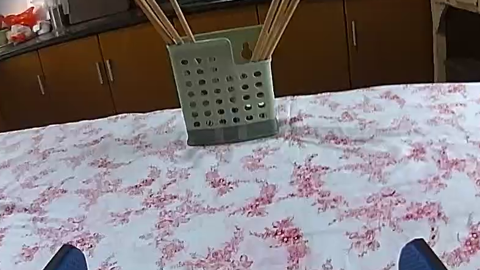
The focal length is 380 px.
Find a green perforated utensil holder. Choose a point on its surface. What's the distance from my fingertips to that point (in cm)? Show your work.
Where the fingertips would meet: pixel (247, 241), depth ≈ 12.9 cm
Green perforated utensil holder: pixel (225, 91), depth ≈ 48.9 cm
Forward = object depth - fingertip depth = 48.9 - 12.9 = 36.0 cm
Right of the fingertips ≈ -2.5 cm
Down from the fingertips ≈ -9.6 cm
Straight-line distance = √(forward² + right² + down²) = √(36.0² + (-2.5)² + (-9.6)²) = 37.3 cm
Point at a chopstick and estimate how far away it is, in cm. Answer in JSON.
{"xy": [286, 11], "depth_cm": 43.7}
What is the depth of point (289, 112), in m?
0.587
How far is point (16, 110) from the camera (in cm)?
185.3
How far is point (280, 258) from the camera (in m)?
0.296
